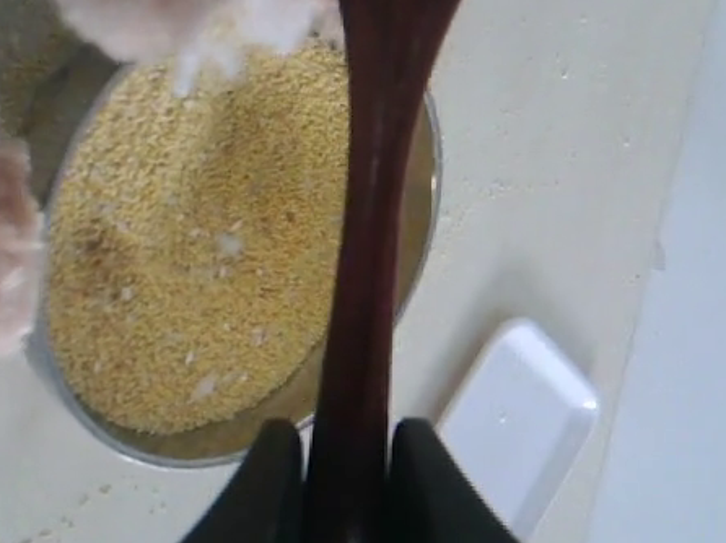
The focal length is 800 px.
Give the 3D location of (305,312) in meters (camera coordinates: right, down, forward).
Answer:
(-0.019, 0.014, 0.268)

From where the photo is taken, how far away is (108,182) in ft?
0.639

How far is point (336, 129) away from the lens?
0.846 feet

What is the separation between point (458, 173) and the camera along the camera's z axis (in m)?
0.377

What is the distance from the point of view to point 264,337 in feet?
0.833

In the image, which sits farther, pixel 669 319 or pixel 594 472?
pixel 594 472

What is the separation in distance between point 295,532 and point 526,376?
0.421m

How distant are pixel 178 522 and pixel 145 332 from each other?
5.47 inches

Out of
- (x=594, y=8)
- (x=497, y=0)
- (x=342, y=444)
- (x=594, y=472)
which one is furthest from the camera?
(x=594, y=472)

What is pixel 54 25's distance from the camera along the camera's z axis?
0.726 feet

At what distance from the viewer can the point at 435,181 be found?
0.276 metres

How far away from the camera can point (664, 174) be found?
1.775 feet

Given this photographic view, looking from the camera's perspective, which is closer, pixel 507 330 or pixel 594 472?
pixel 507 330

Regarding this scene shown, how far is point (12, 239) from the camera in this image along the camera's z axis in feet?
0.462

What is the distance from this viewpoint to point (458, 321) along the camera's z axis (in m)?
0.423

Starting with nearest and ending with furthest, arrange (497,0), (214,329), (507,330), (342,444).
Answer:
(342,444), (214,329), (497,0), (507,330)

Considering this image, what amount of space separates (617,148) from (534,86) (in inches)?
4.32

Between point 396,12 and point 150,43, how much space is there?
0.111ft

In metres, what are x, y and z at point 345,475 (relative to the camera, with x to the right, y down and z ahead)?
(-0.002, 0.027, 0.105)

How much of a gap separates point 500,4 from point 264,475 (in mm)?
304

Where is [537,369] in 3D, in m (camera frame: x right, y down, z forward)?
(0.110, 0.062, 0.507)

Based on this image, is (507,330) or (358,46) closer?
(358,46)

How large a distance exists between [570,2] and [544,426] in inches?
11.14
